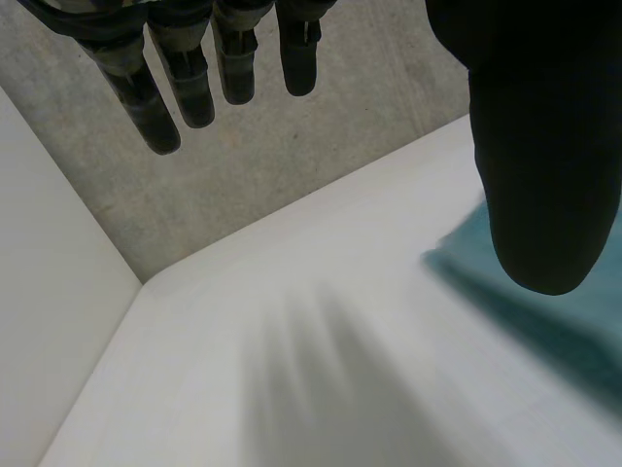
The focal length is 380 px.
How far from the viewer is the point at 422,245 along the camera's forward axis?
36.3 cm

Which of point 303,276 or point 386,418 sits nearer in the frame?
point 386,418

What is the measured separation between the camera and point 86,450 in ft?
0.998

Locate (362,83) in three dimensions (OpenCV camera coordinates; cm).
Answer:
(8.4, -25.9, 64.1)

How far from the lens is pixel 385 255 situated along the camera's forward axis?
0.379 metres

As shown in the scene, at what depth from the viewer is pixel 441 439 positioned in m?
0.183

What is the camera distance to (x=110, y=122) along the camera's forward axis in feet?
1.948

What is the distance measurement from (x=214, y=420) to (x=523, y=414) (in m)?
0.199

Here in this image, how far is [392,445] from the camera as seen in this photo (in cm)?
19.2

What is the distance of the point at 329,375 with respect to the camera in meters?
0.260

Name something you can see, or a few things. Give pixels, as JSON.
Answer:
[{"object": "towel", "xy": [573, 311]}]

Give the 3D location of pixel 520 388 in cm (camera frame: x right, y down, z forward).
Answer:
(10.4, 7.6, 18.9)

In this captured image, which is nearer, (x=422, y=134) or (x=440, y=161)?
(x=440, y=161)

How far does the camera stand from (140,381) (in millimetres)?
365

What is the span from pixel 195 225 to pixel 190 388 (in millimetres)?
388

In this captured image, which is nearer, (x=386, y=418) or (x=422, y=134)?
(x=386, y=418)

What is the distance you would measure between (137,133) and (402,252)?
47.3 centimetres

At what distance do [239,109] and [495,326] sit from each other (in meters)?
0.521
